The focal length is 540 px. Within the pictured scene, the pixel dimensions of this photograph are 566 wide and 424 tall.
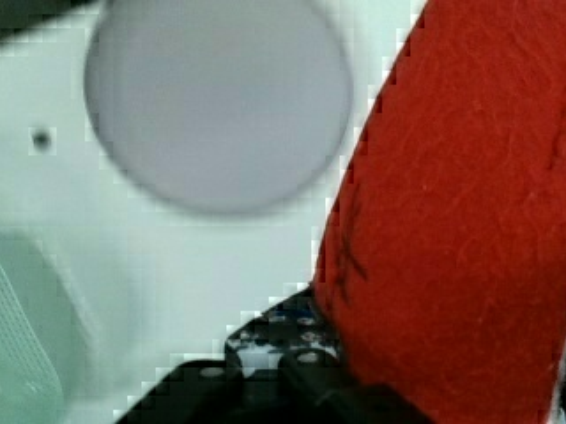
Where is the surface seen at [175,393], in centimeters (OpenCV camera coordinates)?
(-1.8, 3.1, 9.7)

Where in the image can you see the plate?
[218,101]

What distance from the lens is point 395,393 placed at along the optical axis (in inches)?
3.48

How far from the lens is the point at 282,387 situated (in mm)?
105

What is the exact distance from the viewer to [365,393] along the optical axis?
0.087m

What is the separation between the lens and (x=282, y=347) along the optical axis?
0.112 meters

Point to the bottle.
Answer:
(483, 212)

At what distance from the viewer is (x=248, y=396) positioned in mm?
103

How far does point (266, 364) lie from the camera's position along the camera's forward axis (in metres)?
0.108

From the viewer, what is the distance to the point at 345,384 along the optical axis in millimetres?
98

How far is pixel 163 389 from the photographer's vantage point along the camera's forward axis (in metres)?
0.098
